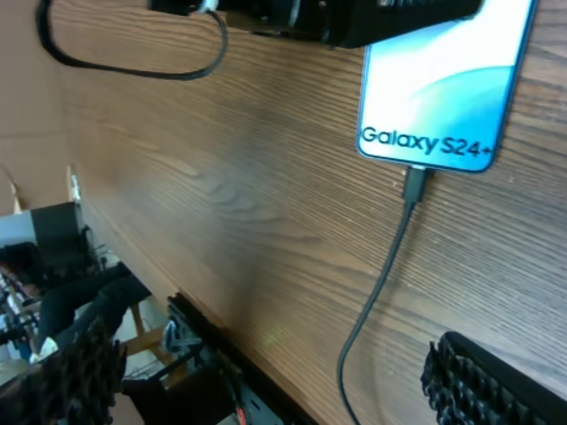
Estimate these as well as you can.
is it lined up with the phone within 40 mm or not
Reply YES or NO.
NO
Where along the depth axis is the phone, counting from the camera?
approximately 220 mm
